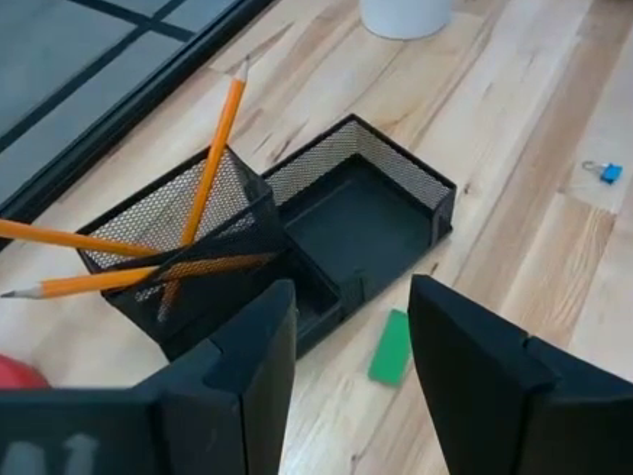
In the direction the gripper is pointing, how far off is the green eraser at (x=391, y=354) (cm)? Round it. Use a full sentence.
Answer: Measured along the approach axis, the fingertips are short of the green eraser at (x=391, y=354) by 15 cm.
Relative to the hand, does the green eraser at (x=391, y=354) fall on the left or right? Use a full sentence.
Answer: To reach the green eraser at (x=391, y=354), the hand has to go right.
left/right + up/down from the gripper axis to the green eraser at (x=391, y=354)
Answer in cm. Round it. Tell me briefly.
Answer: Move 4 cm to the right and 12 cm down.
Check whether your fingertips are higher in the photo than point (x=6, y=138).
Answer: No.
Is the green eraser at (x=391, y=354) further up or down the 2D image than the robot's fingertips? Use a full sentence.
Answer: In the 2D image, the green eraser at (x=391, y=354) appears further down.
